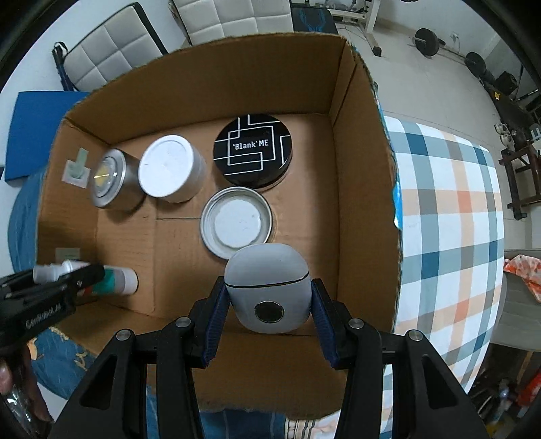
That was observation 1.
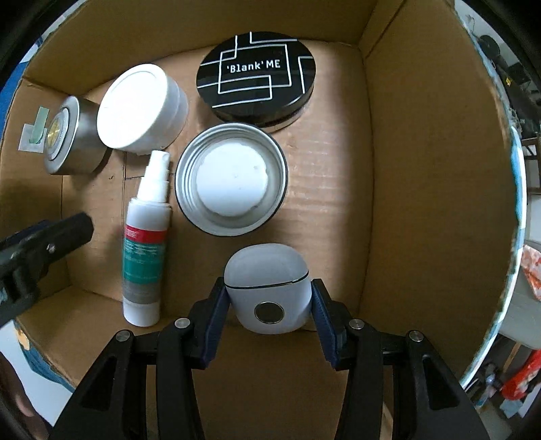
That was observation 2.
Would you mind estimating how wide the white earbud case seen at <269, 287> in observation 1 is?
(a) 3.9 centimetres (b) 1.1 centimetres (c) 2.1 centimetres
a
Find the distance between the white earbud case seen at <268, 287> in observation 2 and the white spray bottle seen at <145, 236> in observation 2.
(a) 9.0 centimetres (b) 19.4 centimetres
a
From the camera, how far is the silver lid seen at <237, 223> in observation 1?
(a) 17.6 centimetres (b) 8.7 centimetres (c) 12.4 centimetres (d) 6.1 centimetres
a
